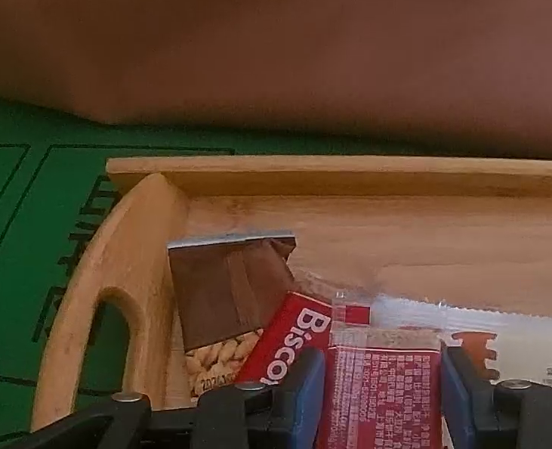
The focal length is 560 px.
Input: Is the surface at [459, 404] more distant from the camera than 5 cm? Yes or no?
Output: yes
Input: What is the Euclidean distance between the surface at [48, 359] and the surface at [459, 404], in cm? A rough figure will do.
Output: roughly 14 cm
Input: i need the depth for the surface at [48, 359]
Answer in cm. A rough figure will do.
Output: roughly 18 cm
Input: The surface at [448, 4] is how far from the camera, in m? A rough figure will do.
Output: roughly 0.33 m
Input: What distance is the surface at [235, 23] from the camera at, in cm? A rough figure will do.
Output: roughly 32 cm
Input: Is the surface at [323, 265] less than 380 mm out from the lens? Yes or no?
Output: yes
